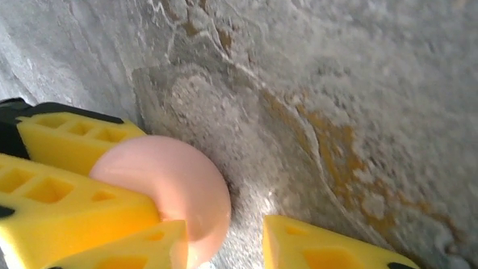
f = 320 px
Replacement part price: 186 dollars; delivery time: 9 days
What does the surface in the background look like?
Mottled grey with brownish patches
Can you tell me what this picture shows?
A close-up of yellow and black gripper fingers beside a smooth, rounded pinkish object, against a worn, mottled grey surface.
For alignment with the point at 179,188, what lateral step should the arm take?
1.3 centimeters left
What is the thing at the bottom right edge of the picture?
A yellow gripper finger
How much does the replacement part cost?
The replacement part costs 186 dollars.
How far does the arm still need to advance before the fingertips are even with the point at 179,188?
0.6 centimeters
